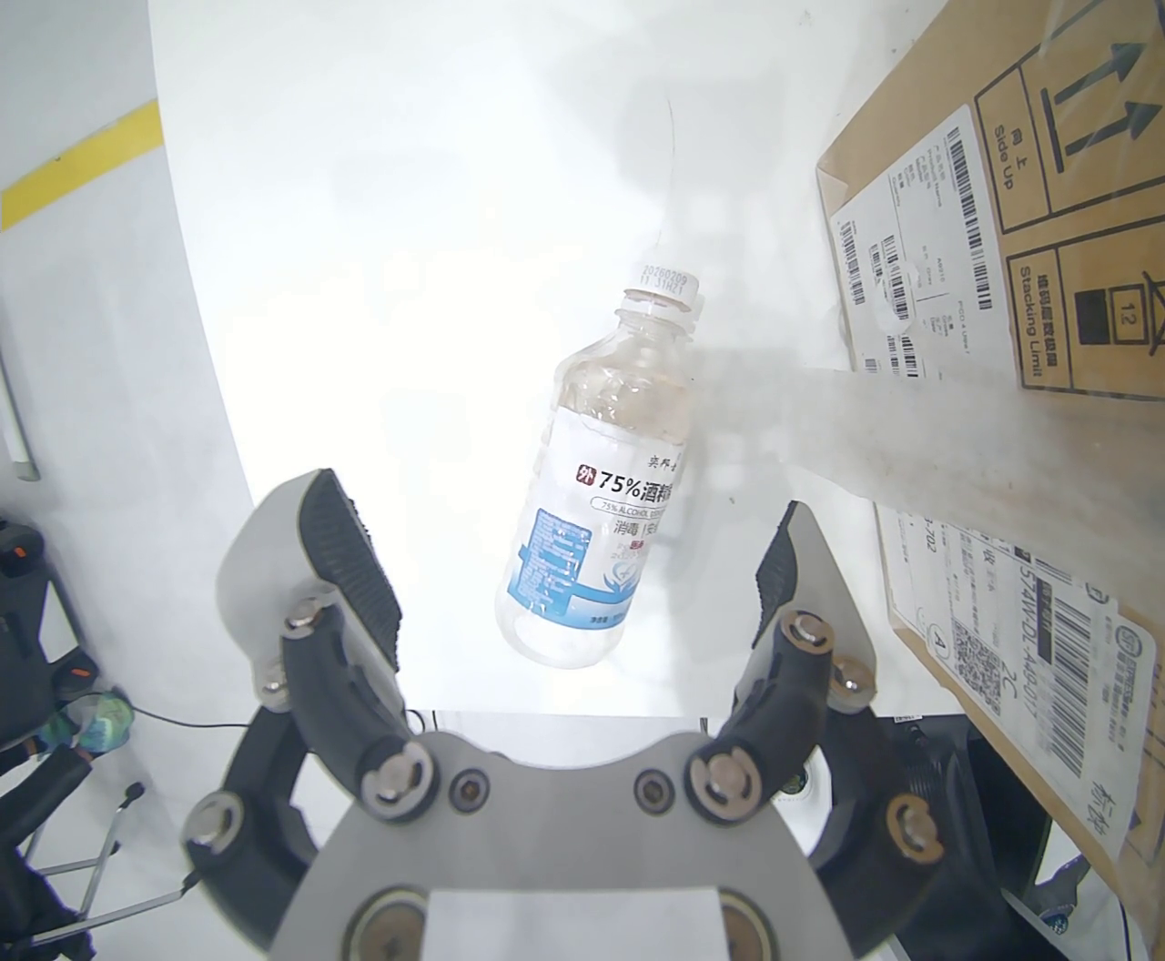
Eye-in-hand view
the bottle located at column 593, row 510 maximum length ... 17 cm
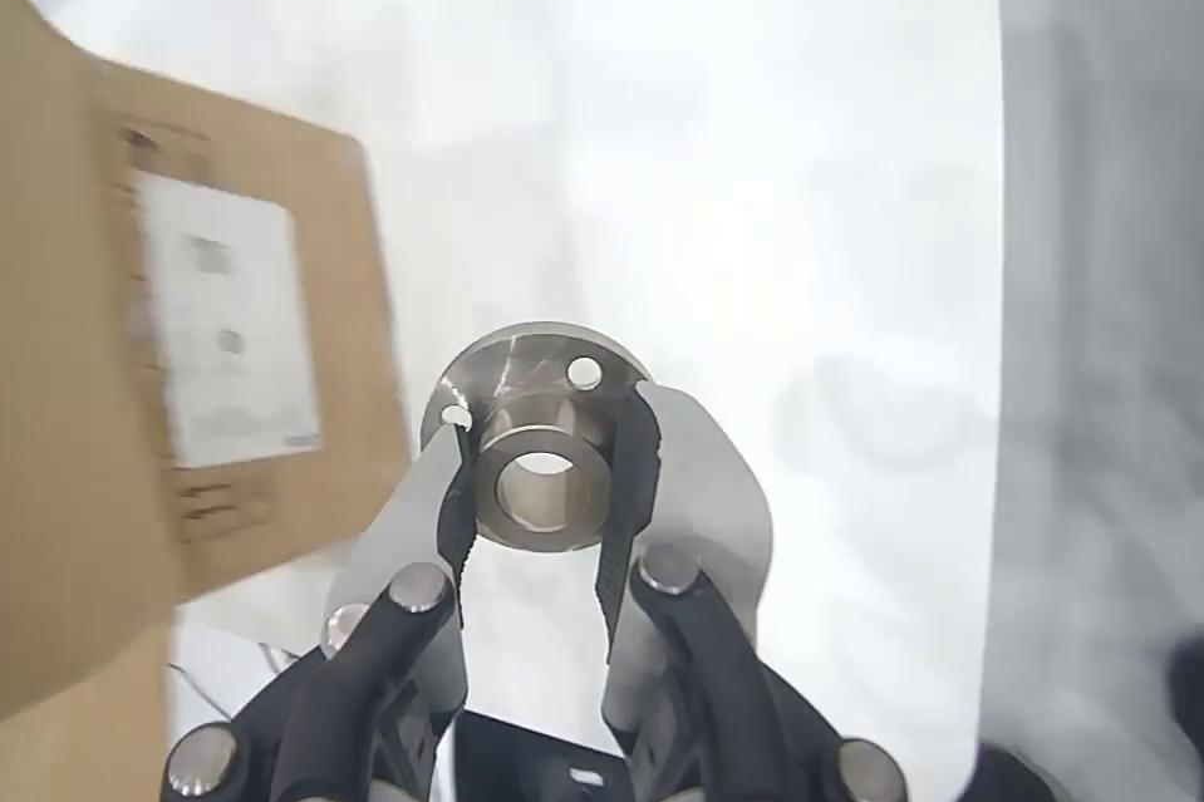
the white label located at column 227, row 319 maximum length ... 13 cm
